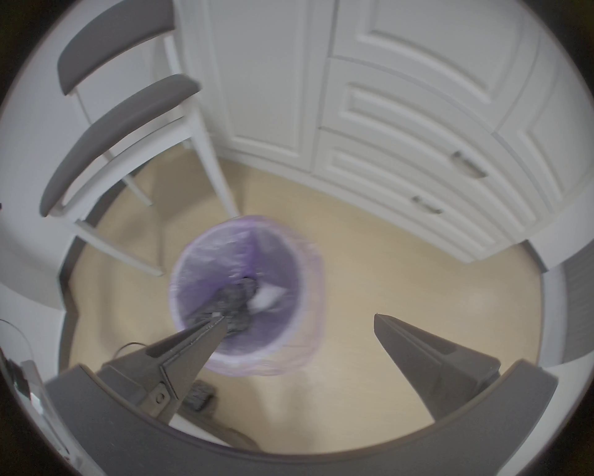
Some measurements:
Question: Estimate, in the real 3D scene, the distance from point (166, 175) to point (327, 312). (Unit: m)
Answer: Straight line: 0.966 m.

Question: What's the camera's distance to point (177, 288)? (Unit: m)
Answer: About 0.225 m from the camera.

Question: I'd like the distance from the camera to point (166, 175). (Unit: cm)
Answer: Estimated at 65.5 cm.

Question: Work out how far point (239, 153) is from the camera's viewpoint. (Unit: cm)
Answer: Estimated at 61.8 cm.

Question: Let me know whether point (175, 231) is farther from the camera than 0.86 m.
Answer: no

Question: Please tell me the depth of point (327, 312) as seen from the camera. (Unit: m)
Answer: That's 0.438 m.

